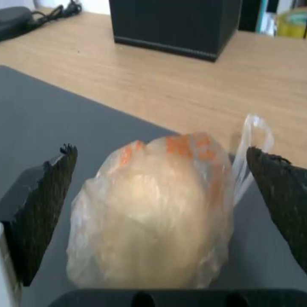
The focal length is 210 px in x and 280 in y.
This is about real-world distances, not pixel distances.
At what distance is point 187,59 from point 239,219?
8.83 inches

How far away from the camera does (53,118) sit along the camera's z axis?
254 millimetres

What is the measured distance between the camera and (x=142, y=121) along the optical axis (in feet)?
0.770

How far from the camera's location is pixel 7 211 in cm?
7.1

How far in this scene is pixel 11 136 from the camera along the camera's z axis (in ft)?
0.788

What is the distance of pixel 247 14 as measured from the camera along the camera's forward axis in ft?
1.614

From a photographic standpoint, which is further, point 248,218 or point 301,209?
point 248,218

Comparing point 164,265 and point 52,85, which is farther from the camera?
point 52,85

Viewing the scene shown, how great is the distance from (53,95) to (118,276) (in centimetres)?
25.3

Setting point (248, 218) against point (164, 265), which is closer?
point (164, 265)

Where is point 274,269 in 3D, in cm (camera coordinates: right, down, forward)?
(7.6, 5.5, 13.3)

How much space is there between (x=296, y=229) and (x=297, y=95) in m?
0.199

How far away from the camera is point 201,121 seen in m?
0.228

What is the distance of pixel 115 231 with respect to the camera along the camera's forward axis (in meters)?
0.099

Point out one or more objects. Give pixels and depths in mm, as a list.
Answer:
- black box [173, 23]: 323 mm

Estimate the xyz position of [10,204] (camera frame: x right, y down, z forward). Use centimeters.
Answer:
(-5.4, 1.4, 7.5)

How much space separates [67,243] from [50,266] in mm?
16

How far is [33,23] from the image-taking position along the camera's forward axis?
1.668ft
